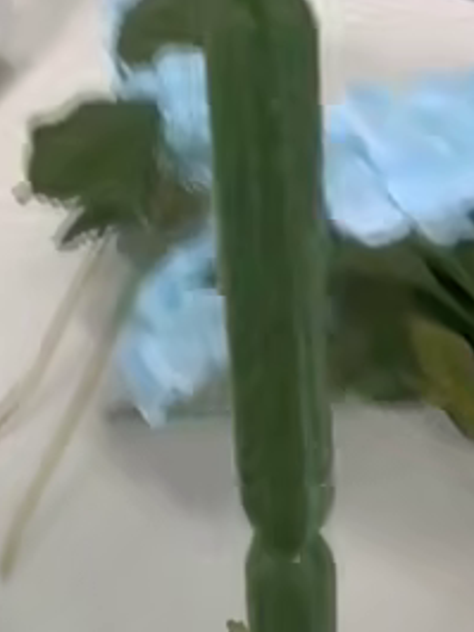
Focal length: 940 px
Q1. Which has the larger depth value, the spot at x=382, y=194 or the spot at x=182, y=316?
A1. The spot at x=182, y=316

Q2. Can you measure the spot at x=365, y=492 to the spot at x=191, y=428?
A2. 11.1 cm

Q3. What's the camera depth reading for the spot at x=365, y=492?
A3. 45.3 cm

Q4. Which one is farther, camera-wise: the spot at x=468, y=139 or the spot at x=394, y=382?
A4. The spot at x=394, y=382

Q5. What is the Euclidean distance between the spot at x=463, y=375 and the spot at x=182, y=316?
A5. 13.5 cm

